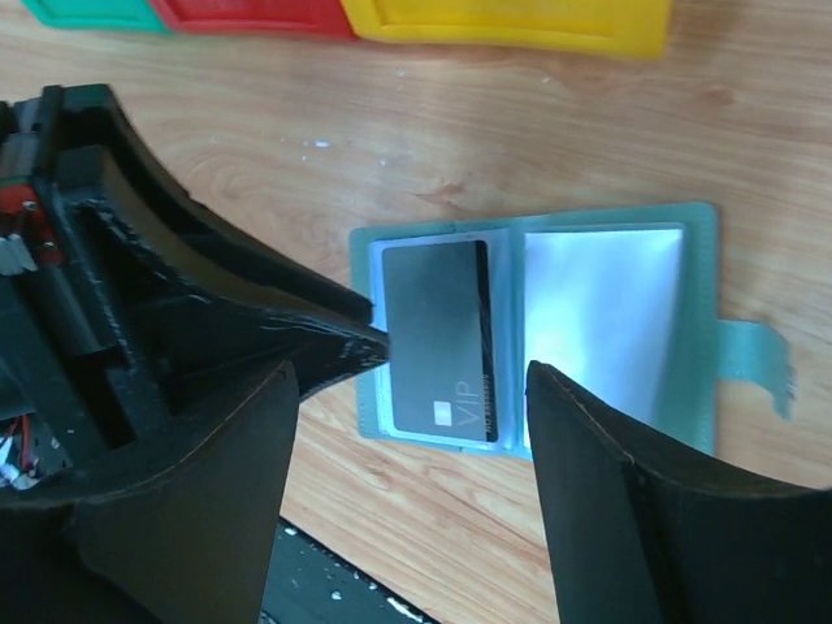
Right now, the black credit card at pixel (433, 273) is one hundred three millimetres from the gripper tips.
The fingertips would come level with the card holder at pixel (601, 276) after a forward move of sixty-three millimetres.
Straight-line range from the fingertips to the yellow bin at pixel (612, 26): one hundred thirty millimetres.
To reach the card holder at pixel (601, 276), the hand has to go right.
